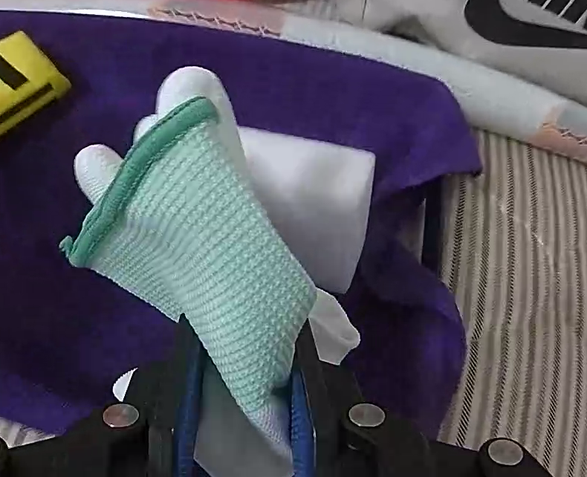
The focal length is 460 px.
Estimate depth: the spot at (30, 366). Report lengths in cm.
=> 16.1
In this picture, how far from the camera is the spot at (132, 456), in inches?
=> 2.8
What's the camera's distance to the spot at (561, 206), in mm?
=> 241
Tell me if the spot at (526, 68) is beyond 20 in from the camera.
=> no
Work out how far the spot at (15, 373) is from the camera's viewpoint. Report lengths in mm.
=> 154
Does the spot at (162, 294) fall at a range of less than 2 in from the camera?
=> no
